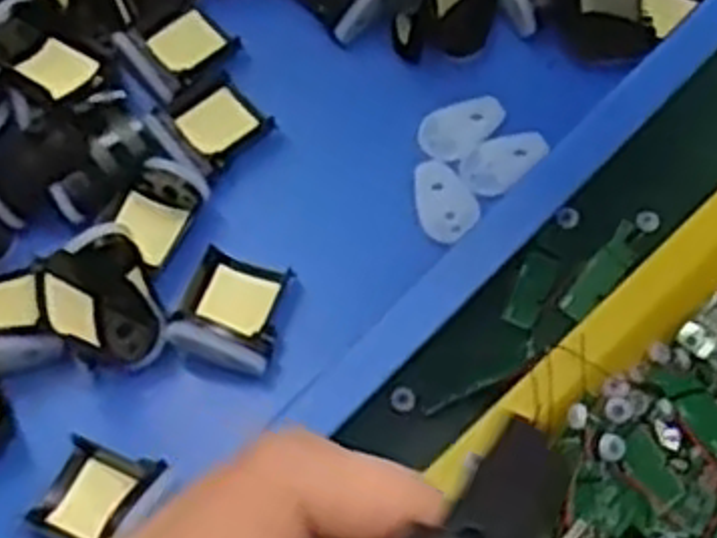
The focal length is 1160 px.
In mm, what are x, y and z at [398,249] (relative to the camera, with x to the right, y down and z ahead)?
(15, -7, 434)

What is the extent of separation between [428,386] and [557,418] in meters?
0.058

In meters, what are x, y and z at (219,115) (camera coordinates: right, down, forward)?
(-0.054, -0.061, 0.464)

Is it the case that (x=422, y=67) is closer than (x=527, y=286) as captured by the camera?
No

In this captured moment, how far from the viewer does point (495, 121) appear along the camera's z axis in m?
0.453

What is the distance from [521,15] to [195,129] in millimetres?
137

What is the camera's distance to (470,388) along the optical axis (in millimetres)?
401

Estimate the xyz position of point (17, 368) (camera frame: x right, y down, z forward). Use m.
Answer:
(-0.118, 0.034, 0.418)

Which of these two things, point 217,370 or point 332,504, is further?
point 217,370

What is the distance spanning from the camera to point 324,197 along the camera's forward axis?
45.6cm

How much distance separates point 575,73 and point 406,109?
70mm

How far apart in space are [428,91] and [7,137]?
164 mm

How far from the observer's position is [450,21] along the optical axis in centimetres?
47.0

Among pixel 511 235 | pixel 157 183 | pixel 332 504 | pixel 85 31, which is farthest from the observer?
pixel 85 31

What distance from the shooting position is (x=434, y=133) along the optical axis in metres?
0.451

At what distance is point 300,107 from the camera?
0.474 m

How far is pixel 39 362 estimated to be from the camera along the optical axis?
0.421 m

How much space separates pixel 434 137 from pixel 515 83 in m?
0.043

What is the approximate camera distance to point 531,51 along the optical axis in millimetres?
468

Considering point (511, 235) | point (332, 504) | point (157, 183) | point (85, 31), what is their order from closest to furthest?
point (332, 504), point (511, 235), point (157, 183), point (85, 31)

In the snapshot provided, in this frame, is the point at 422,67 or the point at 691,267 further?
the point at 422,67

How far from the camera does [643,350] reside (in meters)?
0.391

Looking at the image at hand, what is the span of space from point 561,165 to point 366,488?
24.4cm
